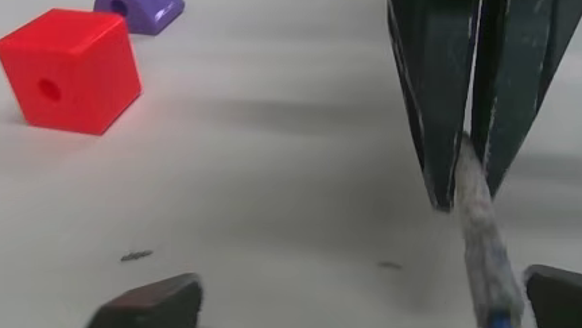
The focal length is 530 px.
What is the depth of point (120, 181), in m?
0.16
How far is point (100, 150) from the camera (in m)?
0.17
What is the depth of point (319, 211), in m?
0.14
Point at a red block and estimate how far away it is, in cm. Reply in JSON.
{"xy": [69, 66], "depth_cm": 15.7}
